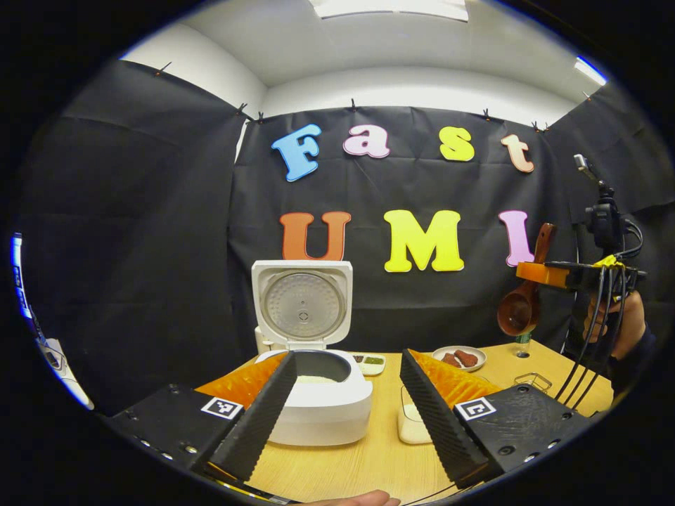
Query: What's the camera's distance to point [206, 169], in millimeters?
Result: 825
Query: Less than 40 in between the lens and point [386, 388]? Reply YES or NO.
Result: YES.
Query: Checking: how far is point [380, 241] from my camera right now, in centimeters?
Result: 88.9
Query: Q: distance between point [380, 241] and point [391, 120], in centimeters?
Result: 70.7
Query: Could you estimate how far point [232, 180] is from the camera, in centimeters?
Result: 98.7
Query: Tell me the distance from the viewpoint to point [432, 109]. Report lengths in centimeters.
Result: 86.0
